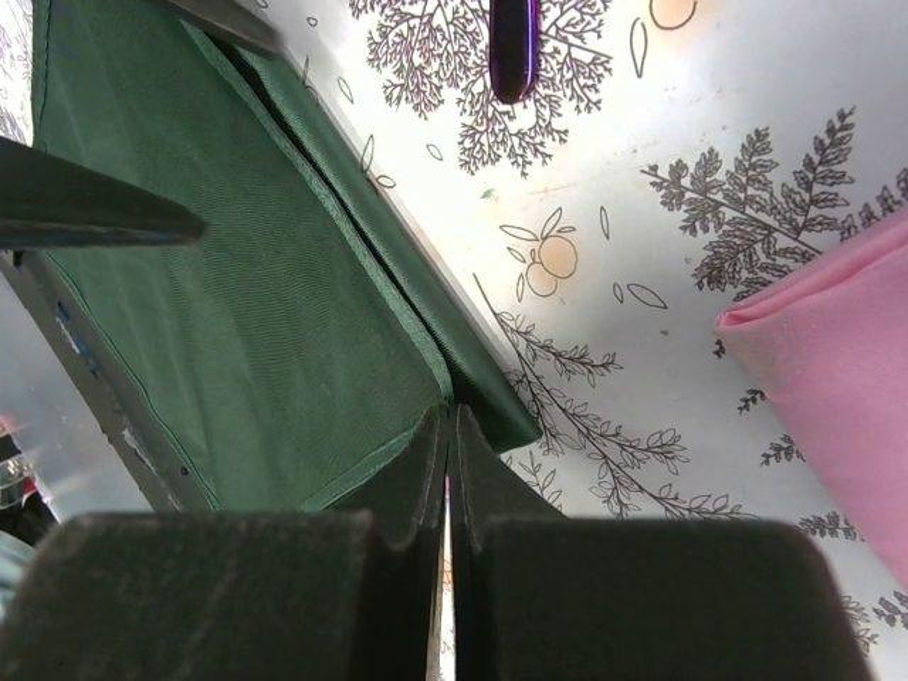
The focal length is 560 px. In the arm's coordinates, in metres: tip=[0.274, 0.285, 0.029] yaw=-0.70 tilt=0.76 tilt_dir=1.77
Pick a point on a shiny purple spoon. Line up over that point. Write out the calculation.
Shiny purple spoon: pixel (508, 53)
Where the gripper would land: (468, 404)
Gap right in the picture ≈ 0.008 m
Gap up in the picture ≈ 0.087 m
Picture right, in the arm's axes = (cos(yaw), sin(yaw)) = (cos(-0.70), sin(-0.70)) = (0.765, -0.644)
Picture up, in the arm's axes = (-sin(yaw), cos(yaw)) = (0.644, 0.765)
Move = gap right · picture right + gap up · picture up = 0.008 · (0.765, -0.644) + 0.087 · (0.644, 0.765) = (0.062, 0.061) m
New position = tip + move = (0.274, 0.285) + (0.062, 0.061) = (0.336, 0.346) m
Distance to move = √(0.062² + 0.061²) = 0.087 m
Lined up before moving (within 0.02 m)? 0.087 ≥ 0.02, so no
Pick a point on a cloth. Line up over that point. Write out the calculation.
Cloth: pixel (820, 336)
Where the gripper would land: (468, 404)
Gap right in the picture ≈ 0.075 m
Gap up in the picture ≈ 0.044 m
Picture right, in the arm's axes = (cos(yaw), sin(yaw)) = (cos(-0.70), sin(-0.70)) = (0.765, -0.644)
Picture up, in the arm's axes = (-sin(yaw), cos(yaw)) = (0.644, 0.765)
Move = gap right · picture right + gap up · picture up = 0.075 · (0.765, -0.644) + 0.044 · (0.644, 0.765) = (0.086, -0.015) m
New position = tip + move = (0.274, 0.285) + (0.086, -0.015) = (0.360, 0.270) m
Distance to move = √(0.086² + (-0.015)²) = 0.087 m
Lined up before moving (within 0.02 m)? 0.087 ≥ 0.02, so no
